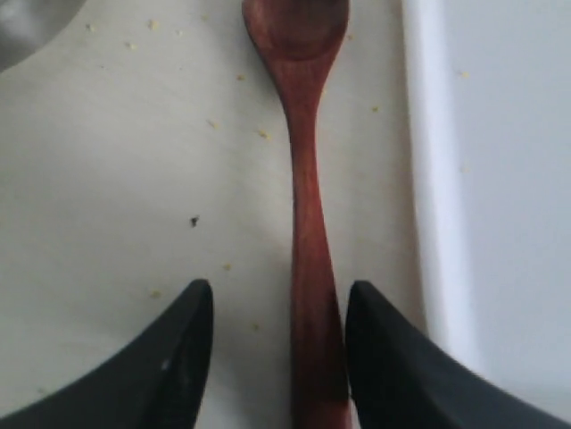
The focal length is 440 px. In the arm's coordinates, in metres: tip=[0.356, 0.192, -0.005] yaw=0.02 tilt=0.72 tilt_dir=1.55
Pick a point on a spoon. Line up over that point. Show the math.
Spoon: at (296, 35)
Going straight down, the gripper lands at: (279, 317)
Gap right in the picture ≈ 0.005 m
Gap up in the picture ≈ 0.099 m
Picture right, in the arm's axes = (cos(yaw), sin(yaw)) = (cos(0.02), sin(0.02)) = (1.000, 0.020)
Picture up, in the arm's axes = (-sin(yaw), cos(yaw)) = (-0.020, 1.000)
Move = gap right × picture right + gap up × picture up = 0.005 × (1.000, 0.020) + 0.099 × (-0.020, 1.000) = (0.003, 0.099) m
Target = tip + move = (0.356, 0.192) + (0.003, 0.099) = (0.359, 0.291) m
Distance to move = √(0.003² + 0.099²) = 0.099 m
Already lined up (within 0.02 m)? 0.099 ≥ 0.02, so no
